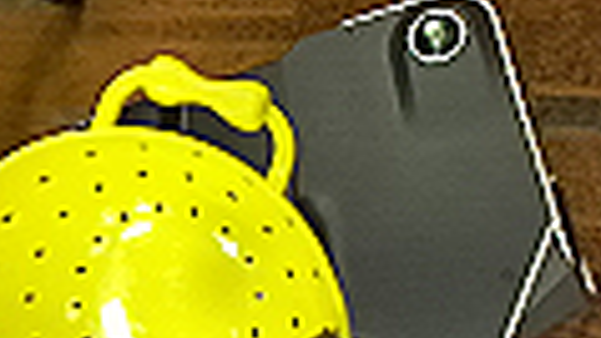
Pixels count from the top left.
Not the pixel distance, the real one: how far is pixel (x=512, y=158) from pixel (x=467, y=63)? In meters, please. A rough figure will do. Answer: roughly 0.10 m
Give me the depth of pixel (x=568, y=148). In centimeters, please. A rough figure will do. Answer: 64 cm.
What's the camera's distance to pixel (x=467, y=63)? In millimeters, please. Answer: Maybe 435 mm.
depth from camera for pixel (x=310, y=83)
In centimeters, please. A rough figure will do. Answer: 50 cm or so.
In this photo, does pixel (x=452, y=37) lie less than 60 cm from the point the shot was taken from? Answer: Yes.
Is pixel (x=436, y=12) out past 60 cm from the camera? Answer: No.
